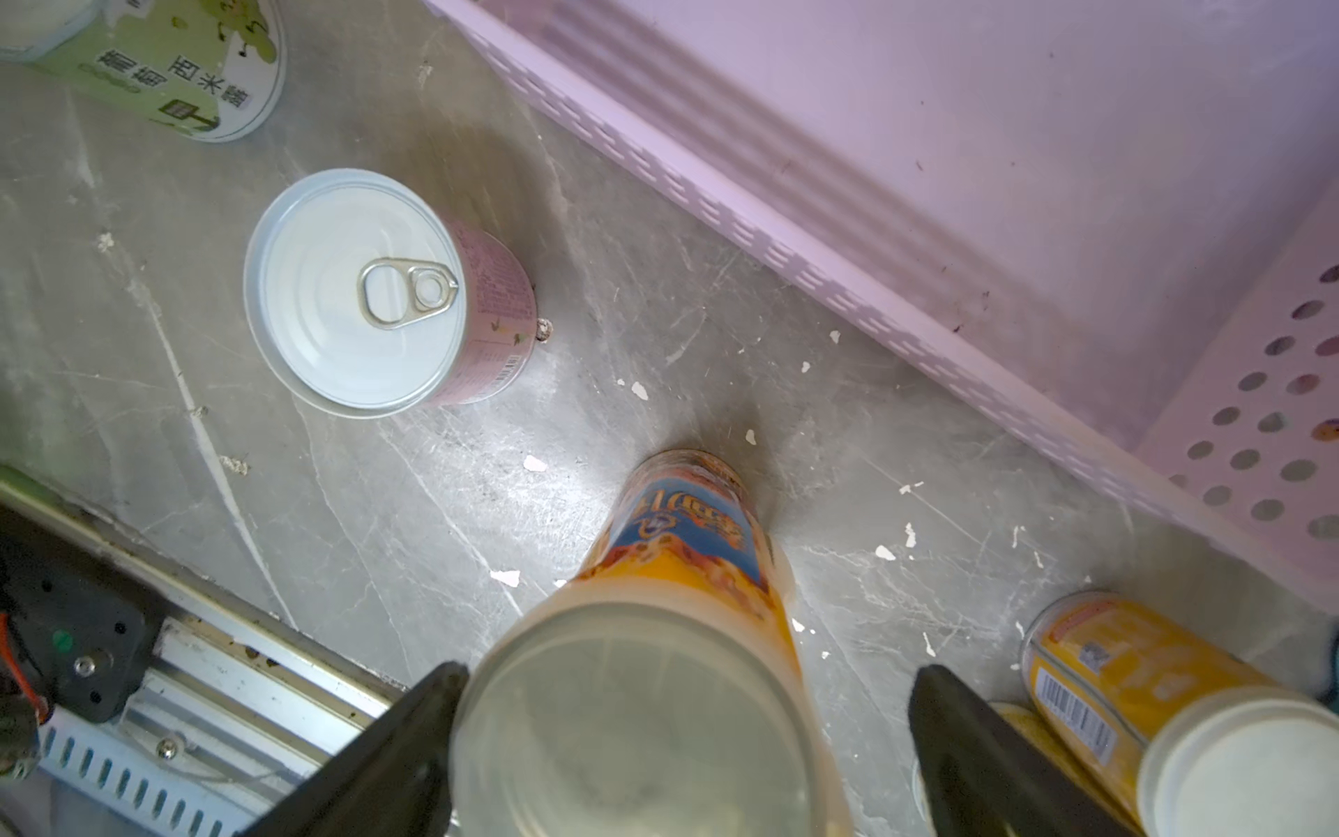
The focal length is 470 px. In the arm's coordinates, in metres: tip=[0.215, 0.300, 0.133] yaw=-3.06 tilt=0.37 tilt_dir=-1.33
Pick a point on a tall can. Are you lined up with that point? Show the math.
Tall can: pixel (388, 298)
Going straight down, the gripper lands at: (684, 688)
Gap right in the image: about -0.106 m
Gap up in the image: about 0.082 m
Image right, in the arm's axes = (cos(yaw), sin(yaw)) = (cos(-3.06), sin(-3.06)) = (-0.997, -0.082)
Image up, in the arm's axes = (-sin(yaw), cos(yaw)) = (0.082, -0.997)
Move = gap right * image right + gap up * image up = -0.106 * (-0.997, -0.082) + 0.082 * (0.082, -0.997) = (0.112, -0.073) m
Target = tip + move = (0.215, 0.300) + (0.112, -0.073) = (0.327, 0.227) m
Length of the move = sqrt(0.112^2 + (-0.073)^2) = 0.134 m
Lined up (within 0.02 m)? 0.134 >= 0.02, so no
